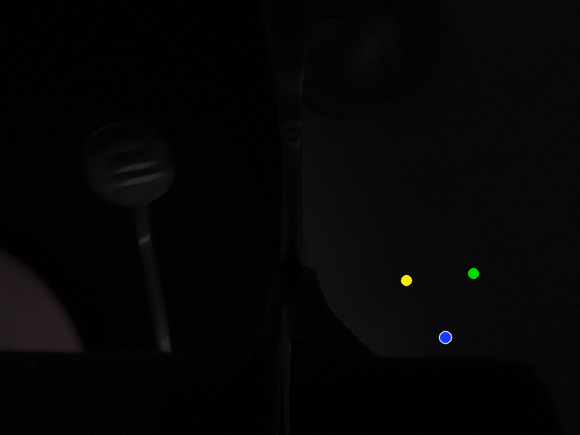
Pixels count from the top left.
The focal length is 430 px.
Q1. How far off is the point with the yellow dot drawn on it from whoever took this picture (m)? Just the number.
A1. 0.291

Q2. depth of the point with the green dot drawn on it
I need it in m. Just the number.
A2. 0.295

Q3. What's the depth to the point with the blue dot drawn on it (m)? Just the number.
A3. 0.297

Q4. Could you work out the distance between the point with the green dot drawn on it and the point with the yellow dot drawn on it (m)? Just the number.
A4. 0.049

